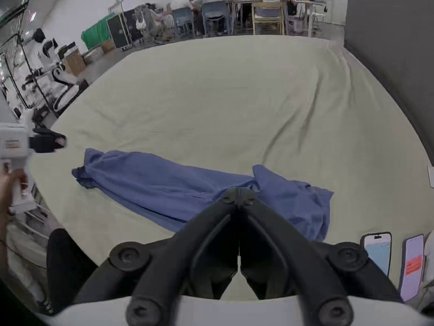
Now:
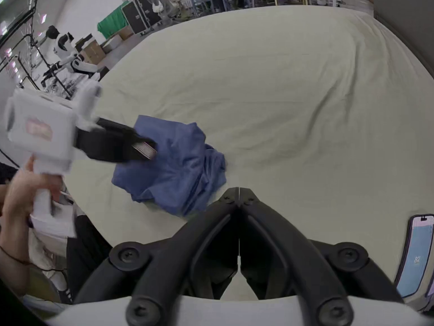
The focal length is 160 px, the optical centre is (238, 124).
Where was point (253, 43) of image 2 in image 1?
[222, 74]
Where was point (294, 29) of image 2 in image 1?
[263, 60]
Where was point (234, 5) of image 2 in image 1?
[214, 29]
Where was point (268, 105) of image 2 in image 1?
[229, 136]
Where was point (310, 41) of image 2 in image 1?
[275, 74]
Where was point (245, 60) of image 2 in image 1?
[213, 92]
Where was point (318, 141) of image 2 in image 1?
[270, 170]
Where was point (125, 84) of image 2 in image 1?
[102, 104]
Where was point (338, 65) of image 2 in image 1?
[298, 98]
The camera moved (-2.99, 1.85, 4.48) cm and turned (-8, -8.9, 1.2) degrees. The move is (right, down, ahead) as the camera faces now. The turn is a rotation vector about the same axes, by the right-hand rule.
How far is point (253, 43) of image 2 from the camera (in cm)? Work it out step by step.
Same point in image 1: (222, 74)
Lens distortion: too large to triangulate
Depth by eye ≈ 57.9 cm
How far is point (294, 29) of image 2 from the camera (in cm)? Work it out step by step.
Same point in image 1: (263, 60)
Lens distortion: too large to triangulate
Depth by eye ≈ 60.7 cm
